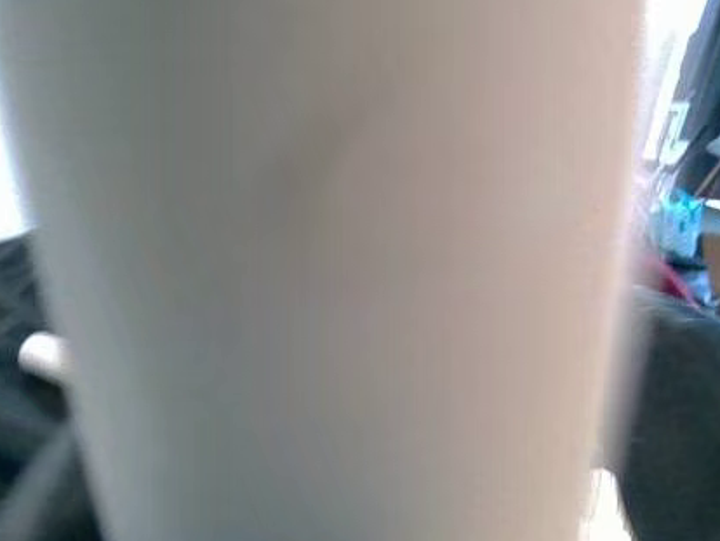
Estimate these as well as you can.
> Estimate how far the spot at pixel 272,77 lies from the spot at pixel 520,49 in the physical scene. Reply in plain English.
I get 17 mm.
> Give me the depth of the spot at pixel 272,77. Reply in plain English.
The spot at pixel 272,77 sits about 48 mm away.
> Find the distance between the spot at pixel 138,371 and the camera. Reply in plain English.
Close to 60 mm.
> Can you tell if the spot at pixel 277,180 is more than 100 mm away from the camera?
No
> Could you tell me how far apart the spot at pixel 300,206 and the spot at pixel 691,378 really are? Reply in plain English.
I'd say 46 mm.
